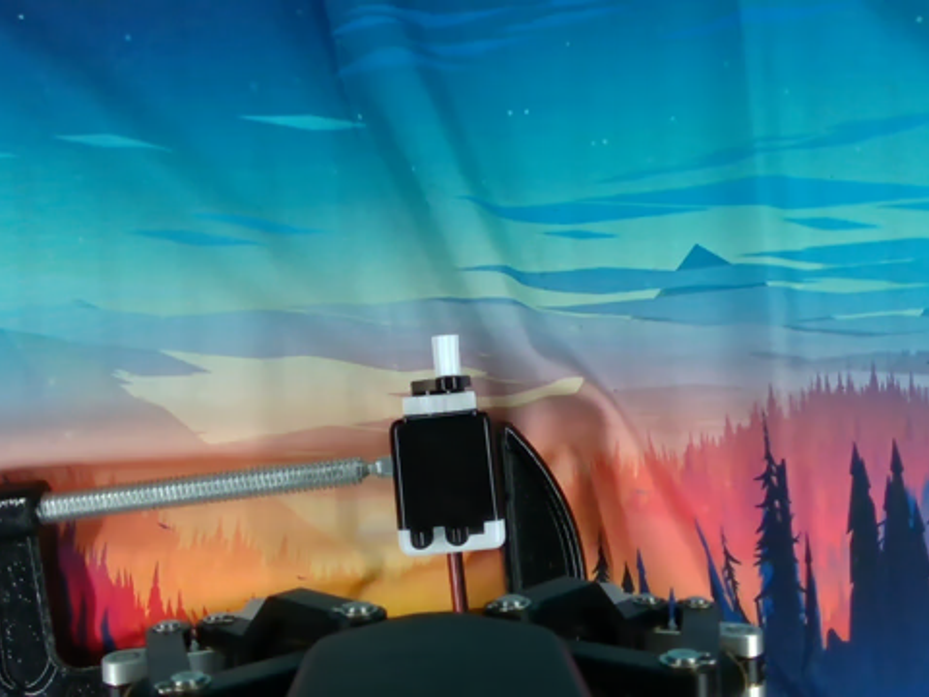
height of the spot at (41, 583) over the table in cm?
It's 1.9 centimetres up.

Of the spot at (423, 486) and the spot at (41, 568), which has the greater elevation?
The spot at (423, 486) is higher.

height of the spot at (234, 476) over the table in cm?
It's 1.6 centimetres up.

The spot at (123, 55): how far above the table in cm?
Its height is 0.0 centimetres.

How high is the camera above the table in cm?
It's 44.7 centimetres up.

